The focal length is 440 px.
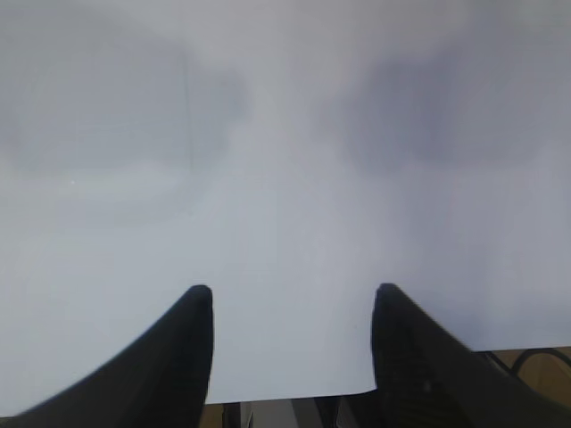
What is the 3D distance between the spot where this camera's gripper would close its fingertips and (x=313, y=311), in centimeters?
13.7

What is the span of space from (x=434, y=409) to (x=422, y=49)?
20.3 cm

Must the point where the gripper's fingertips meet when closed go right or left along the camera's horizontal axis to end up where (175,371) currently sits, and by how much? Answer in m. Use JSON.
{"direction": "left", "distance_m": 0.024}

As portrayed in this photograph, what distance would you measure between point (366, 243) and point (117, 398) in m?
0.196

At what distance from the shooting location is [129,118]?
22.2cm

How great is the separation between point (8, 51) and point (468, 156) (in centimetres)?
24.2

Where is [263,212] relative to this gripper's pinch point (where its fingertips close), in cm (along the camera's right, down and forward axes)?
(-1.4, -2.4, 11.9)

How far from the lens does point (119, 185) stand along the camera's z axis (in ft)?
0.744

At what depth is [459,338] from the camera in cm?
27.1

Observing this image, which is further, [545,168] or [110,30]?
[545,168]

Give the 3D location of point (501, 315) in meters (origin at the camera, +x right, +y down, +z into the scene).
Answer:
(0.133, 0.071, 0.272)

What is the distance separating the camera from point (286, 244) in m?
0.245

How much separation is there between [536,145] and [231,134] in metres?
0.175

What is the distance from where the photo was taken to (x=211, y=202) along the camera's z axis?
23.5 centimetres

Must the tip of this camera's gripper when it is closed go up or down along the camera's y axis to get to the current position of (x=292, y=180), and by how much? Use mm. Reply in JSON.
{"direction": "up", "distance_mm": 42}

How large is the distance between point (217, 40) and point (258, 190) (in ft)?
0.259

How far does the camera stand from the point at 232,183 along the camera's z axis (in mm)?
235

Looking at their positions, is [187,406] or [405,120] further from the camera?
[405,120]

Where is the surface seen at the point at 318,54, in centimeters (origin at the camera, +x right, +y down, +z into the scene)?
(1.7, -7.5, 22.9)

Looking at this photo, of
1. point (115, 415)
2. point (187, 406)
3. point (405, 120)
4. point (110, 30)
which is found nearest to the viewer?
point (115, 415)

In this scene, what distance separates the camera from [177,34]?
21.8 cm

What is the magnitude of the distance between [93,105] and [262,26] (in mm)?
93

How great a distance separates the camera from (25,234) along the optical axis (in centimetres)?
22.4

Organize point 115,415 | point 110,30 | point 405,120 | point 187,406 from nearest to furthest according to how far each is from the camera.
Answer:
point 115,415 → point 187,406 → point 110,30 → point 405,120

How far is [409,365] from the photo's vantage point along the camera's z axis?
0.295 feet

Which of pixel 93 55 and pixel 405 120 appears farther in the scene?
pixel 405 120

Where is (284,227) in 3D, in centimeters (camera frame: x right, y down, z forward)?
(-0.1, 1.6, 24.3)
